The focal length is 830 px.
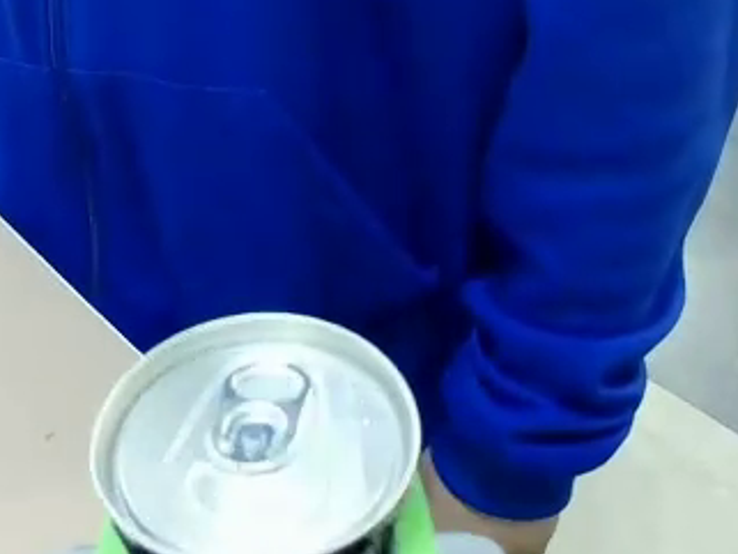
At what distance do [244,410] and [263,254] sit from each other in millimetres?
218

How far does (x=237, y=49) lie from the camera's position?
0.971 ft

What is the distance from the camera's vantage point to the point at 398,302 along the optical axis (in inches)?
13.94

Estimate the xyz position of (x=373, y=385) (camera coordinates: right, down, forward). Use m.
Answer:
(0.001, 0.017, 0.128)

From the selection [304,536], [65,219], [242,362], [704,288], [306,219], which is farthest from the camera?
[704,288]

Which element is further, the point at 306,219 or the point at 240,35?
the point at 306,219

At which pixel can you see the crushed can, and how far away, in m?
(254,437), 0.122 m

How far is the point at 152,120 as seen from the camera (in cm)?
32.2

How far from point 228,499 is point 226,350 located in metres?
0.027

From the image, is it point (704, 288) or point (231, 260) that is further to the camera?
point (704, 288)

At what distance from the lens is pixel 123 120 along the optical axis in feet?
1.075

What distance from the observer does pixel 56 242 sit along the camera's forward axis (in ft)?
1.240

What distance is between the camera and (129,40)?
0.309 meters

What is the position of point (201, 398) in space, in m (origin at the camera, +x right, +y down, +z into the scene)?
(-0.026, 0.019, 0.126)

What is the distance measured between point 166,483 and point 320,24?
0.214 meters

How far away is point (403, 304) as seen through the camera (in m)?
0.355

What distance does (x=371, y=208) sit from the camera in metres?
0.331

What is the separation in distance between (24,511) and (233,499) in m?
0.157
